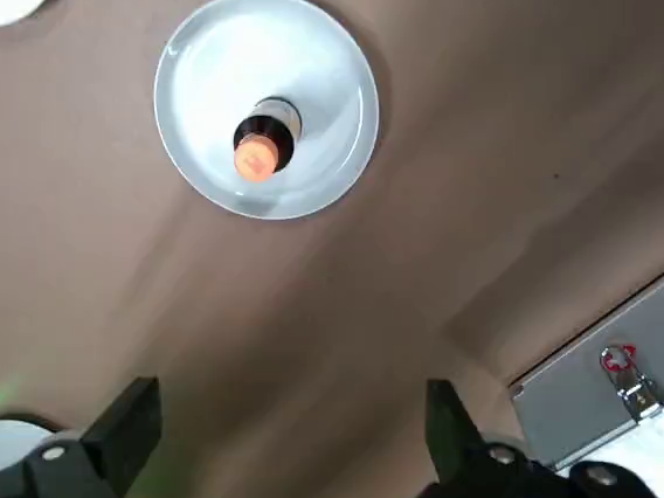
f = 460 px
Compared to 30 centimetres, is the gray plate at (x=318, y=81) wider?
no
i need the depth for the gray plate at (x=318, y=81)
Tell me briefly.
The z-distance from the camera to the gray plate at (x=318, y=81) is 36.7 centimetres.
